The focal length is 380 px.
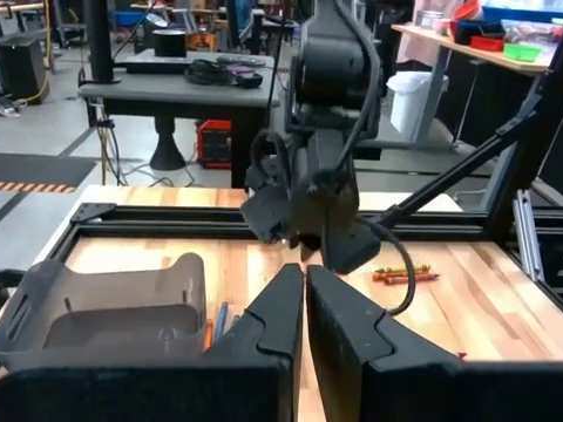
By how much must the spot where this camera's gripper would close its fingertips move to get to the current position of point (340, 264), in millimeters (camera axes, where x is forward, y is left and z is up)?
(273, -52, -33)

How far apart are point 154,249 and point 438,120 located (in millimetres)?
3833

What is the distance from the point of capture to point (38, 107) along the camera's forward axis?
11.930 feet

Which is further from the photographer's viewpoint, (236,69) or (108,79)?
(236,69)

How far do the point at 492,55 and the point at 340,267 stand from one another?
195.3 cm

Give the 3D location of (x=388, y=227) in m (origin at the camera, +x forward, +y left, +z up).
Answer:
(0.657, -0.183, -0.029)

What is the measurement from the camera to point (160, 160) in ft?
8.808

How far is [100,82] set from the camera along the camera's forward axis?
882 millimetres

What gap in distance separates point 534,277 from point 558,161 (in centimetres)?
258.8

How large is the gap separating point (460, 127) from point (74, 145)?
129.54 inches

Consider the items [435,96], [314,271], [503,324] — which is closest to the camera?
[314,271]

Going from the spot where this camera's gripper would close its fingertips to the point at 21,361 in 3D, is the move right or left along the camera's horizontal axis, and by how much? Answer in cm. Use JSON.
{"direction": "left", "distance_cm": 24.2}

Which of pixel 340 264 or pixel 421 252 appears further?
pixel 421 252

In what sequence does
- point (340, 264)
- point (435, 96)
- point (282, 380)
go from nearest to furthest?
1. point (282, 380)
2. point (340, 264)
3. point (435, 96)

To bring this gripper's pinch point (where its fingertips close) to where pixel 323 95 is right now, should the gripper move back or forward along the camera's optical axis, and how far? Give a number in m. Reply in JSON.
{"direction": "forward", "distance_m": 0.231}

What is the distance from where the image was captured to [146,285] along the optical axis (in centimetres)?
47.6

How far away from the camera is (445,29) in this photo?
8.451 ft

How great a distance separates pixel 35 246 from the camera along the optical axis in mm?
1876

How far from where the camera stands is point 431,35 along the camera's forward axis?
2695mm

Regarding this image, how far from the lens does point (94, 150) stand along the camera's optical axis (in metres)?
2.907

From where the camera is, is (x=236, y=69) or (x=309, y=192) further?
(x=236, y=69)

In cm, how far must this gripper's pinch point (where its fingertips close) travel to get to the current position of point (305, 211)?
22.6

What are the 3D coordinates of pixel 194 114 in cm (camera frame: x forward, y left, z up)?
(89.4, 20.7, 22.9)

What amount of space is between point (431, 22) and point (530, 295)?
3120 millimetres

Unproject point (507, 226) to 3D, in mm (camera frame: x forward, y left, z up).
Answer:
(679, -398, -28)

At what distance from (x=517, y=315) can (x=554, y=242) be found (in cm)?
24.7

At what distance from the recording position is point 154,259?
1.872 feet
